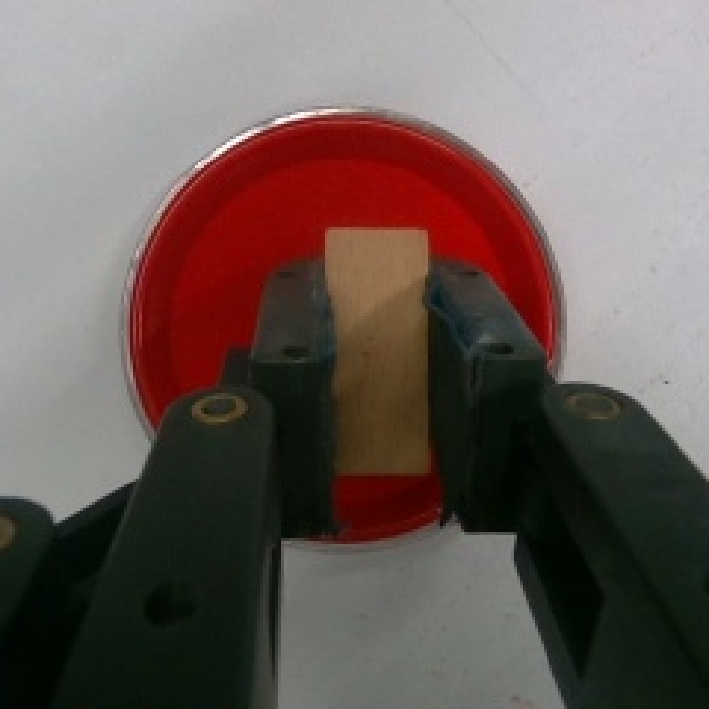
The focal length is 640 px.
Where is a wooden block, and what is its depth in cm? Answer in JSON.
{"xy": [376, 258], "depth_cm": 9.7}
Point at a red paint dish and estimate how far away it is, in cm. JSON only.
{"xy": [332, 169], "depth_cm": 11.7}
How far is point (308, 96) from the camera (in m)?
0.129
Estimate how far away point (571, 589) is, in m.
0.071
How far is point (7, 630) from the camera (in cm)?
5.0
